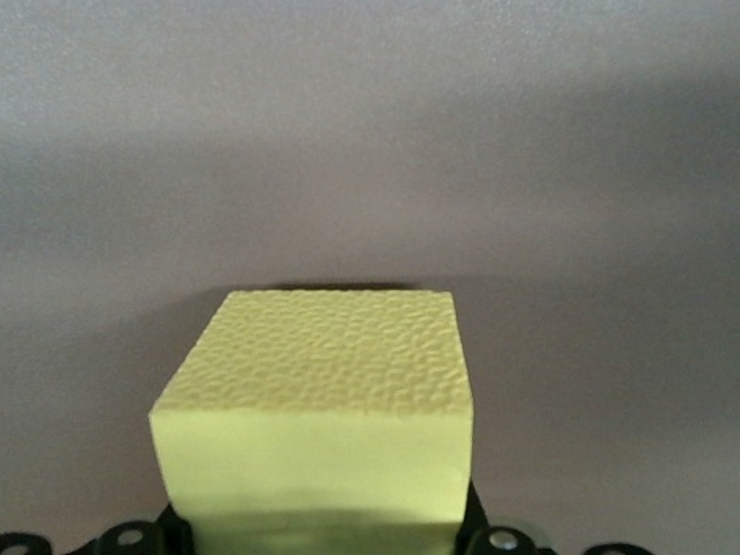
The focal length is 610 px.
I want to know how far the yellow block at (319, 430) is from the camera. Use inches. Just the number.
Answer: 4
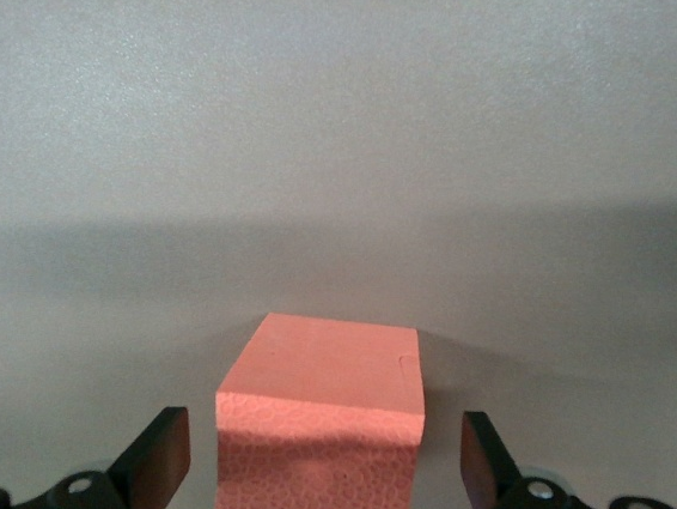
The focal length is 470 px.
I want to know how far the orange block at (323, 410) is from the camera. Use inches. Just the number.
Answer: 5
